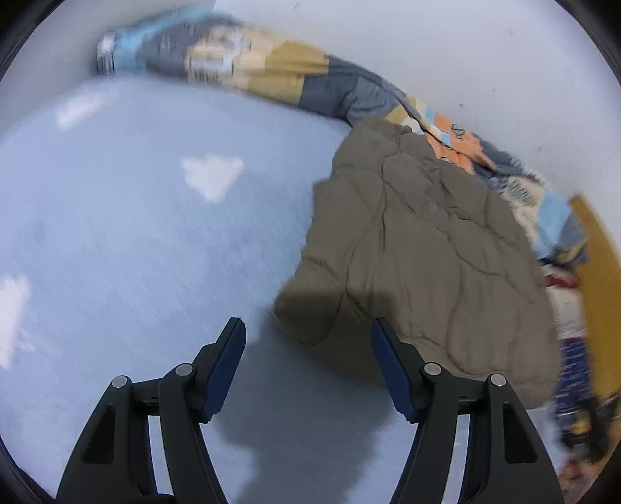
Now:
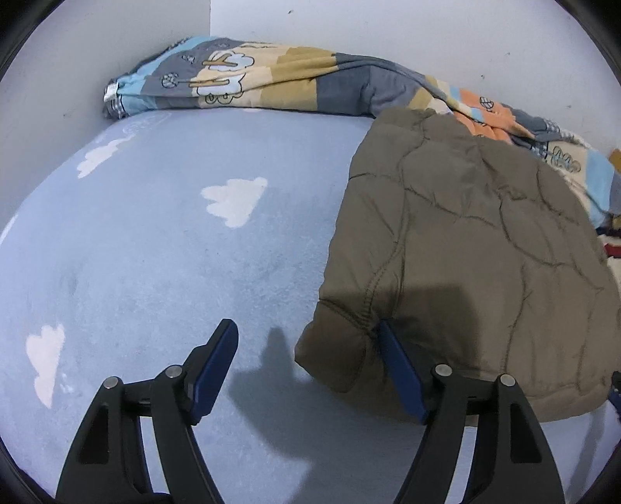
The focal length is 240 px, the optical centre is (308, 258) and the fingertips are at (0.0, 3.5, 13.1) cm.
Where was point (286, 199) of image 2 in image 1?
[259, 181]
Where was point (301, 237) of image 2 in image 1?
[270, 217]
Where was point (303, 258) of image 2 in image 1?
[270, 236]
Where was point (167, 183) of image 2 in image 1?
[148, 146]
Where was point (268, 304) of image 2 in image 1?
[236, 272]
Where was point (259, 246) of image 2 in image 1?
[231, 220]
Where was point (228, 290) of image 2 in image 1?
[201, 255]
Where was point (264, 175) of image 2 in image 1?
[241, 156]
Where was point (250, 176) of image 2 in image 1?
[228, 155]
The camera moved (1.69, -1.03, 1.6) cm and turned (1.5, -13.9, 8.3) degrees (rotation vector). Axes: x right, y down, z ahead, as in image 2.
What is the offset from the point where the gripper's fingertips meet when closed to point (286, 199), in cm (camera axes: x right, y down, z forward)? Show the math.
In image 1: (259, 181)
Lens distortion: too large to triangulate
Depth ≈ 21.1 cm
Right of the camera ≈ -2.0 cm
Down from the camera ≈ -5.4 cm
Offset = (right, down, depth) − fingertips = (-2.0, -5.4, 21.1) − (0.0, 3.5, 13.1) = (-2.0, -8.9, 8.0) cm
Between the fingers? no
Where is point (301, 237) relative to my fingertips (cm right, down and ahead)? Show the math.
In image 1: (270, 217)
Lens distortion: too large to triangulate
Depth ≈ 18.1 cm
Right of the camera = (x − centre x) × depth ÷ focal length = (301 − 308) × 18.1 ÷ 240 = -0.5 cm
Down from the camera = (y − centre y) × depth ÷ focal length = (237 − 258) × 18.1 ÷ 240 = -1.6 cm
Offset = (right, down, depth) − fingertips = (-0.5, -1.6, 18.1) − (0.0, 3.5, 13.1) = (-0.5, -5.1, 5.0) cm
Between the fingers? no
